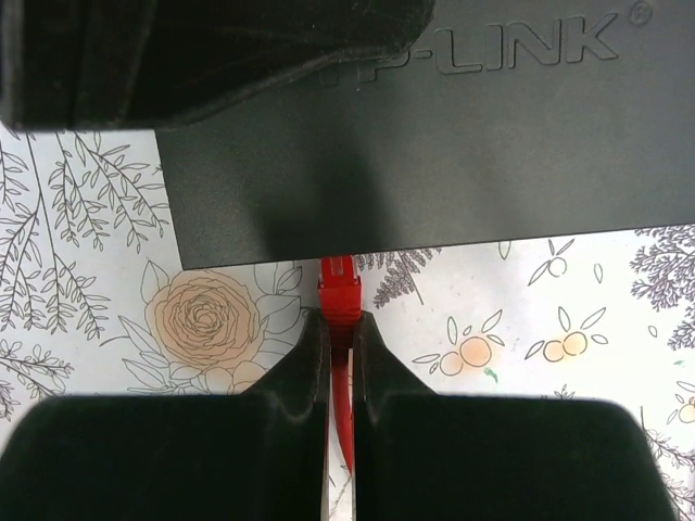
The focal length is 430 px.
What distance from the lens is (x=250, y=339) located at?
0.155 meters

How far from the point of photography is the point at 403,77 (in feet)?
0.348

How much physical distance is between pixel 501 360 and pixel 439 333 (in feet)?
0.086

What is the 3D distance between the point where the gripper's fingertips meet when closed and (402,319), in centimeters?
2.1

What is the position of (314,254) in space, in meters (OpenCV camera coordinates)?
(-0.009, -0.003, 0.119)

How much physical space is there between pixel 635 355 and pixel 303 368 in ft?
0.441

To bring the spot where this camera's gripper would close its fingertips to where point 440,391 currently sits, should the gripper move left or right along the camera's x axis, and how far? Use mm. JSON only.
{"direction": "right", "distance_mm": 36}

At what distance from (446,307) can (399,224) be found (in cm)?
4.8

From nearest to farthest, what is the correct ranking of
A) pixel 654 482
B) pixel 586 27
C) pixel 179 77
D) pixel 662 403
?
pixel 654 482
pixel 179 77
pixel 586 27
pixel 662 403

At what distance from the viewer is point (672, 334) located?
0.155m

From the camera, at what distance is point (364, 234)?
117mm

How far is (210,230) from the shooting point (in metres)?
0.116

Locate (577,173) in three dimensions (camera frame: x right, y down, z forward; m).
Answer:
(0.061, -0.025, 0.113)

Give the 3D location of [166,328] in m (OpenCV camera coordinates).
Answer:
(-0.065, 0.023, 0.154)

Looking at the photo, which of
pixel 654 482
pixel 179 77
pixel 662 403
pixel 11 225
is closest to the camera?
pixel 654 482

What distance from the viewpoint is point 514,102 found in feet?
0.354

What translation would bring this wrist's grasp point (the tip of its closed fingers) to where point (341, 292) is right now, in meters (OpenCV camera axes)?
(-0.001, -0.011, -0.018)

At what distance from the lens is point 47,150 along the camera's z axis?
0.135 m

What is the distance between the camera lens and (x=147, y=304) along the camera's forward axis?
151mm

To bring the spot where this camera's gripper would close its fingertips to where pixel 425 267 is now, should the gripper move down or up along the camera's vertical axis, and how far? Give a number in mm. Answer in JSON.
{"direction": "up", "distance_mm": 18}

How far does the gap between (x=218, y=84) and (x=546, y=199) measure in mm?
91

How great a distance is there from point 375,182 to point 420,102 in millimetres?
23

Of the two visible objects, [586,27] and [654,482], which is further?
[586,27]

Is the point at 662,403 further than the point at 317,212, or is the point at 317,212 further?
the point at 662,403

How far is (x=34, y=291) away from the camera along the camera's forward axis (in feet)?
0.490

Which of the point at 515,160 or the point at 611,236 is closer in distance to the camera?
the point at 515,160

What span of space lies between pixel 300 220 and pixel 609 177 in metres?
0.084
